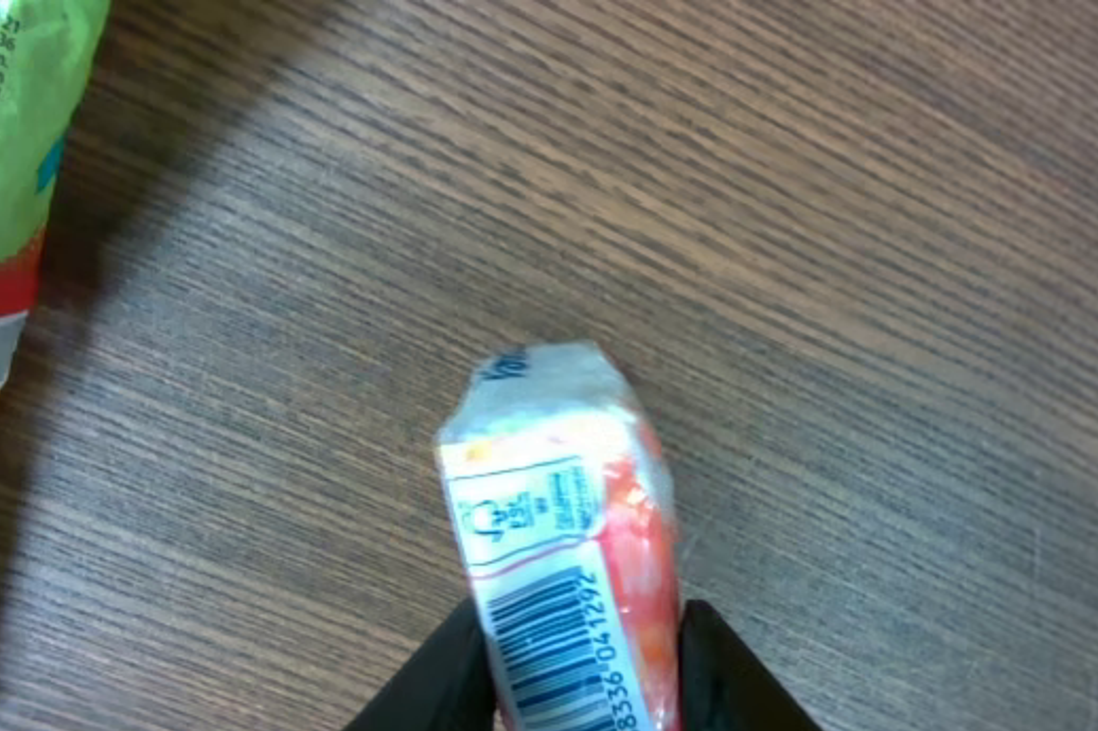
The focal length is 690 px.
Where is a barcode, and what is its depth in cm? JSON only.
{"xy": [558, 636], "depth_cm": 8.2}
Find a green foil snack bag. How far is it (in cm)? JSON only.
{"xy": [3, 49], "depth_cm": 9.0}
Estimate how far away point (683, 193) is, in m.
0.13
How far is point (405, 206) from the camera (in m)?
0.12
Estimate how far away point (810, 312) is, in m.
0.13
